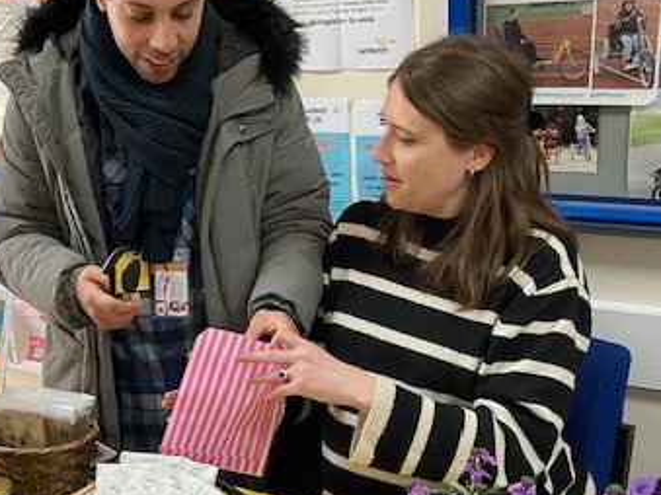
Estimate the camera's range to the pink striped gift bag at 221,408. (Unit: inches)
78.3 inches.
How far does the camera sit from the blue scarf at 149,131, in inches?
83.8 inches.
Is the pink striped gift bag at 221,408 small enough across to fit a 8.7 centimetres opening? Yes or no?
No.
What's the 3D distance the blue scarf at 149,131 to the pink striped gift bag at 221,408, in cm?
43.6 centimetres.
